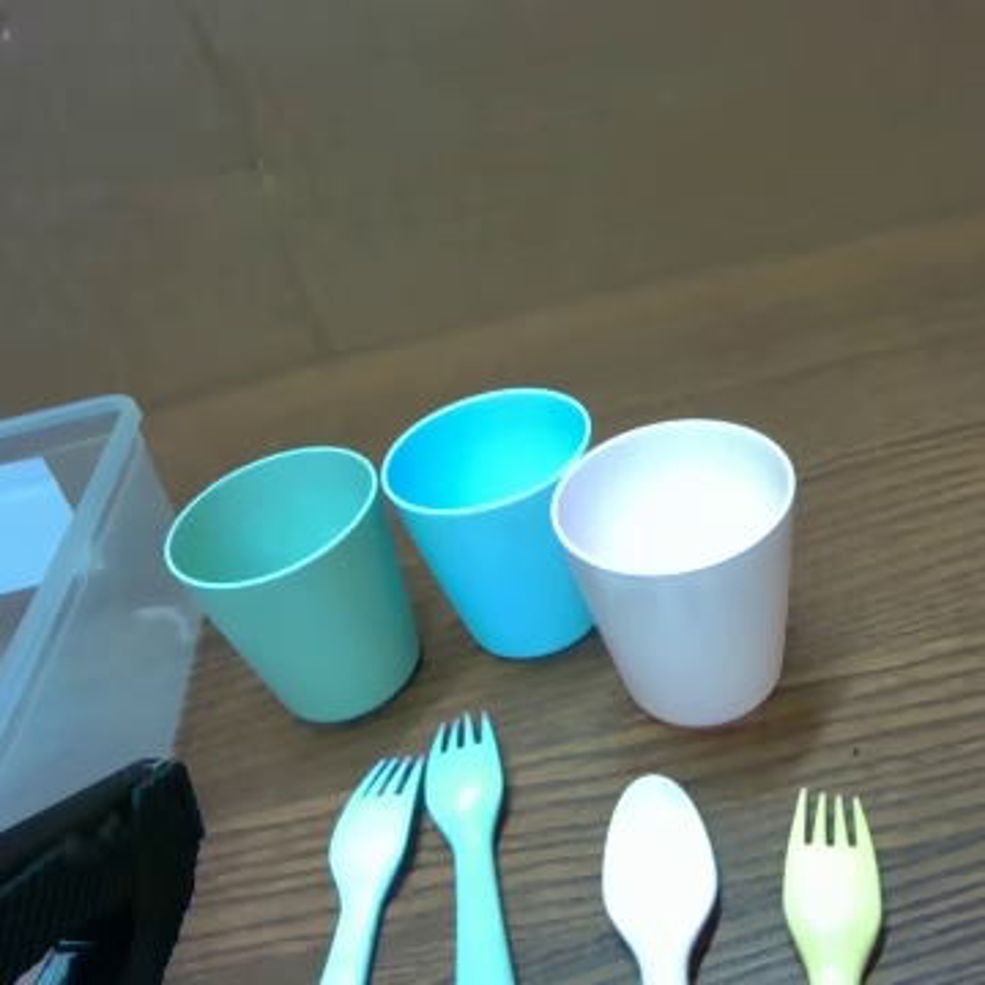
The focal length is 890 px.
if the hand moves 7 cm straight ahead, does it still fall short of the yellow fork near (827, 863)
Answer: yes
The yellow fork near (827, 863) is to the right of the end effector, true?
Answer: yes
